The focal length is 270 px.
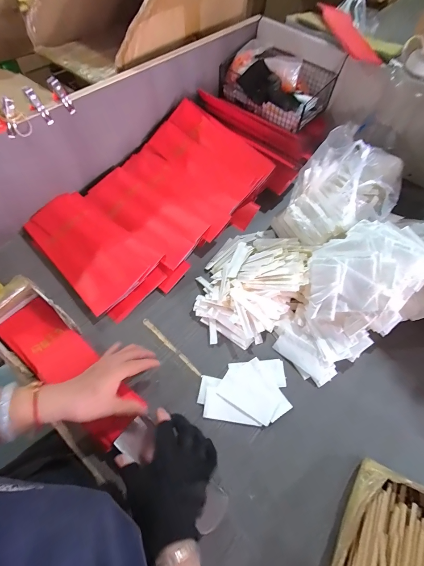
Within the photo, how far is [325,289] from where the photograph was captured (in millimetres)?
460

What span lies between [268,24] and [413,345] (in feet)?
2.813

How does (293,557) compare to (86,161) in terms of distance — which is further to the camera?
(86,161)

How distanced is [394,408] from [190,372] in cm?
34.1

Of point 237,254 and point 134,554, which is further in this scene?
point 237,254

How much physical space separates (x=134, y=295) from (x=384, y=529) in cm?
49.9

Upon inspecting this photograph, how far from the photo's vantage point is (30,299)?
1.567 feet

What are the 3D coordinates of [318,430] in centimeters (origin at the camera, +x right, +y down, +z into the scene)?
(16.6, 23.0, 42.5)

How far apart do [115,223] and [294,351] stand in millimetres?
437

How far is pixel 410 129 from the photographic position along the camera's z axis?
0.638 metres

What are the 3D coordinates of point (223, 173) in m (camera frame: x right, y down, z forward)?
(0.027, -0.249, 0.607)

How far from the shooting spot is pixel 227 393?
1.473 ft

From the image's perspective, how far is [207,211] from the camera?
575 millimetres

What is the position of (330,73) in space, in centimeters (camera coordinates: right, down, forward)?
(30.3, -53.4, 68.0)

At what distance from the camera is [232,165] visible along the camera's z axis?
612 mm

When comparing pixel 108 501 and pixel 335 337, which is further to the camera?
pixel 335 337

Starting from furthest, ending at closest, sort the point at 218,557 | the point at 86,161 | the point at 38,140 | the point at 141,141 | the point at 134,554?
the point at 141,141, the point at 86,161, the point at 38,140, the point at 218,557, the point at 134,554

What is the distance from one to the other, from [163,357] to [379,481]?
14.08 inches

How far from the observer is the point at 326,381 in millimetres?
469

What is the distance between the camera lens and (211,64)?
67.6 centimetres

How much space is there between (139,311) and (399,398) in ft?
1.568

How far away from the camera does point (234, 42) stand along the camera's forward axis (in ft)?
2.265

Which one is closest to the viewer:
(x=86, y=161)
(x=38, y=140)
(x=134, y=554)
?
(x=134, y=554)
